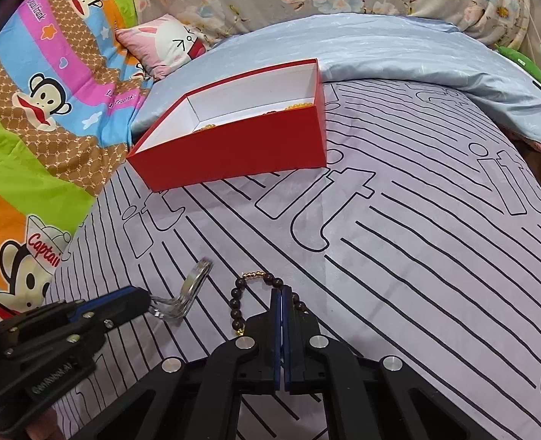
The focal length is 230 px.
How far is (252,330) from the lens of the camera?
0.09 meters

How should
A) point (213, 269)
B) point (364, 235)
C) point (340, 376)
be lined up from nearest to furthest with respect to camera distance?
point (340, 376), point (364, 235), point (213, 269)

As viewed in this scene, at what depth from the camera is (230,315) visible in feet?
0.52

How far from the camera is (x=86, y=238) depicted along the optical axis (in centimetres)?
28.6

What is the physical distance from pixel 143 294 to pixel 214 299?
56mm

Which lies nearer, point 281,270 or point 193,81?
point 281,270

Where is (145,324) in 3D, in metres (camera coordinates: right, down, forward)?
(-0.115, 0.091, 0.175)

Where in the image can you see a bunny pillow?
[167, 44]

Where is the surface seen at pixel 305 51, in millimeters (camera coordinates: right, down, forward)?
(74, -389, 433)

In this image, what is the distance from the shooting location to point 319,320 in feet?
0.46

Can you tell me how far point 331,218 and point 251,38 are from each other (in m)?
0.97

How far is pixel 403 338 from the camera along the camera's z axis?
114 mm

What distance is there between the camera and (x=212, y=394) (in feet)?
0.17

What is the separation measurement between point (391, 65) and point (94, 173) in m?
0.66

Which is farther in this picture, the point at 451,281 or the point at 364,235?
the point at 364,235

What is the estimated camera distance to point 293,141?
20.3 cm

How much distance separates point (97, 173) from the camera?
0.45 meters

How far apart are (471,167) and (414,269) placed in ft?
0.45
